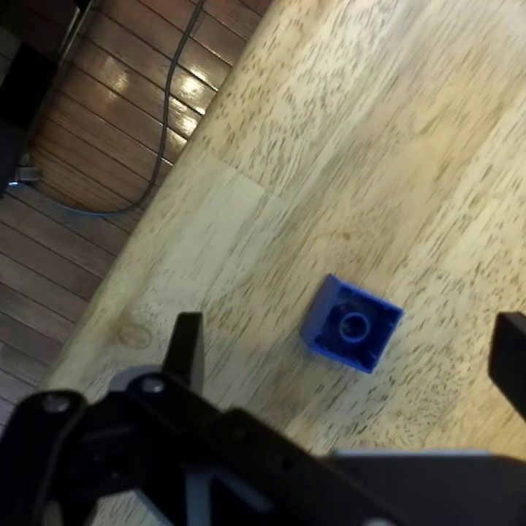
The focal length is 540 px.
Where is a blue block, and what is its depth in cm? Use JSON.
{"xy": [351, 322], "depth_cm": 23.5}
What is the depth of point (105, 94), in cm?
109.5
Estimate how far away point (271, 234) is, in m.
0.238
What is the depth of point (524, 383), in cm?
14.1
